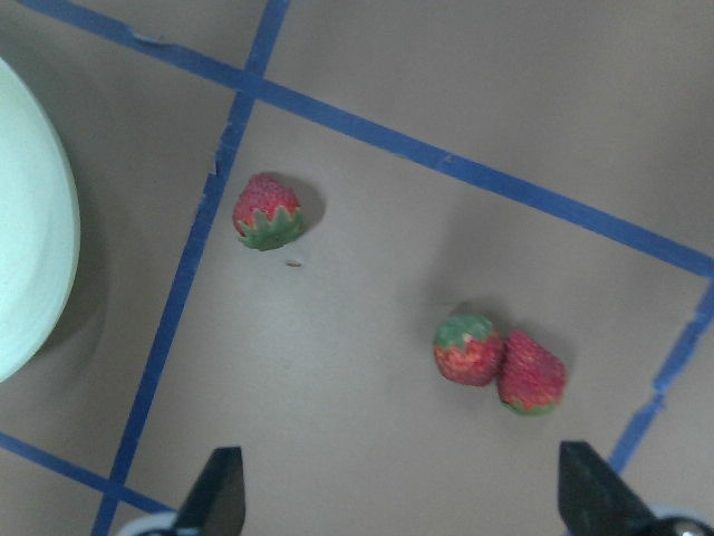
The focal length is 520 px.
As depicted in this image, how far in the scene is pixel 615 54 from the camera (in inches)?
8.74

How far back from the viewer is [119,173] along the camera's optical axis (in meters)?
0.256

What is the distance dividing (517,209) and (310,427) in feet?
0.494

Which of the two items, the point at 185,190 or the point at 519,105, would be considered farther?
the point at 185,190

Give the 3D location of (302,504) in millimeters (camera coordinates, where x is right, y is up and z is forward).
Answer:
(-30, -127, 280)

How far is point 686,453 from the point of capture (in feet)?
0.825

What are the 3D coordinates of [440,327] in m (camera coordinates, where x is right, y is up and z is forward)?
(0.037, -0.027, 0.238)

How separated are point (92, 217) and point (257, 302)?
9.4 cm

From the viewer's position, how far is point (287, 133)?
24.4 cm

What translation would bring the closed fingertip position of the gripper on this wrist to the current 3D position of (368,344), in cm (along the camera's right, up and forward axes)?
(-0.7, 2.1, 9.8)

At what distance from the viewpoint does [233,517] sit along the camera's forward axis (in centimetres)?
13.4

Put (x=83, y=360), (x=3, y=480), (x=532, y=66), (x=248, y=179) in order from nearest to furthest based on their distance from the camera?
(x=532, y=66)
(x=248, y=179)
(x=83, y=360)
(x=3, y=480)

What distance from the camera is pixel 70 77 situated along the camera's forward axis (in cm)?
25.0

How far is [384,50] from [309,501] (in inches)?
9.10

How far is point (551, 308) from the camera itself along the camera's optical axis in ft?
0.806

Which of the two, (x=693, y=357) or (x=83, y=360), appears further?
(x=83, y=360)

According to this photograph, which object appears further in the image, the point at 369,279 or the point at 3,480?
the point at 3,480

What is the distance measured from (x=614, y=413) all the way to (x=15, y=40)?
0.344 m

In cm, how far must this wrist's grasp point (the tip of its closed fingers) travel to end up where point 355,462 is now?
12.0

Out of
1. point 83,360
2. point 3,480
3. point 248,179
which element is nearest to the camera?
point 248,179

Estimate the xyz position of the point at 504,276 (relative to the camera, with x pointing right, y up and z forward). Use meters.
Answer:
(0.069, -0.003, 0.245)

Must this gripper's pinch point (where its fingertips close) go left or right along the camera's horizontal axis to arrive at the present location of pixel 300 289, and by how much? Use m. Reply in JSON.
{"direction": "left", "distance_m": 0.041}

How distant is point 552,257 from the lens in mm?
241

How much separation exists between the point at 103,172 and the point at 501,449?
243 mm

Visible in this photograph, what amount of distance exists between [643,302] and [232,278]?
19.7 centimetres

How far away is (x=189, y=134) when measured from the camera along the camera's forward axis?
0.818 feet

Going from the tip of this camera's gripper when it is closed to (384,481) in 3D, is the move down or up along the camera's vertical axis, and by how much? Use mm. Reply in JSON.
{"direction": "down", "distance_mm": 53}
